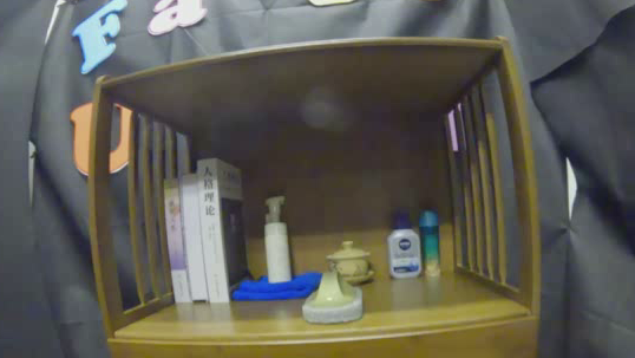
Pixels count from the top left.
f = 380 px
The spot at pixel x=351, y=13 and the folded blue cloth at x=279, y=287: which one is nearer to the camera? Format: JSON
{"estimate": "folded blue cloth at x=279, y=287"}

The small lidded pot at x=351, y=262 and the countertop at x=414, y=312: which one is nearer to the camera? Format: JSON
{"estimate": "countertop"}

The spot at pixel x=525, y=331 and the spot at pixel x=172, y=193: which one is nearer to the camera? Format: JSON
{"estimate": "spot at pixel x=525, y=331"}

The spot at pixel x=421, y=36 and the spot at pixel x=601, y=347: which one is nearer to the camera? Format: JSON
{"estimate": "spot at pixel x=601, y=347"}

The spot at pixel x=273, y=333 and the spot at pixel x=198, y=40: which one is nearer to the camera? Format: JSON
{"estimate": "spot at pixel x=273, y=333"}

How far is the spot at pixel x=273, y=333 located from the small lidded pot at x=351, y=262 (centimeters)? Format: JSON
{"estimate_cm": 29.6}

